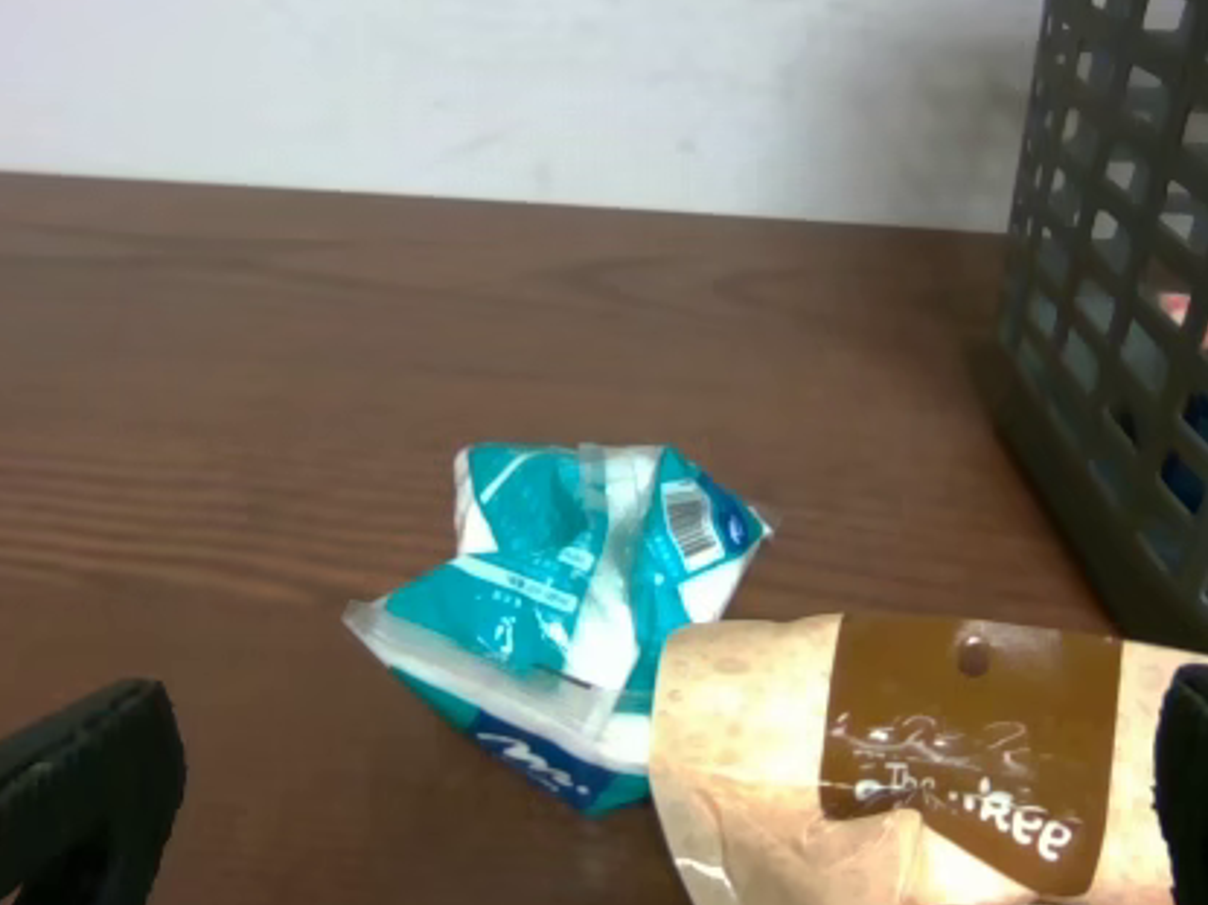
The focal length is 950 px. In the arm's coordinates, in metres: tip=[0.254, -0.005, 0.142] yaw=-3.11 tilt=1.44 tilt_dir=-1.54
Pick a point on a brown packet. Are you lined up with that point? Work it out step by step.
Brown packet: pixel (900, 755)
Where the gripper would land if lowered straight down: below the image
Gap right in the image ≈ 0.074 m
Gap up in the image ≈ 0.083 m
Image right, in the arm's axes = (cos(yaw), sin(yaw)) = (cos(-3.11), sin(-3.11)) = (-1.000, -0.032)
Image up, in the arm's axes = (-sin(yaw), cos(yaw)) = (0.032, -1.000)
Move = gap right × image right + gap up × image up = 0.074 × (-1.000, -0.032) + 0.083 × (0.032, -1.000) = (-0.071, -0.085) m
Goal = tip + move = (0.254, -0.005) + (-0.071, -0.085) = (0.183, -0.090) m
Distance to move = √((-0.071)² + (-0.085)²) = 0.111 m
Lined up (within 0.02 m)? 0.111 ≥ 0.02, so no
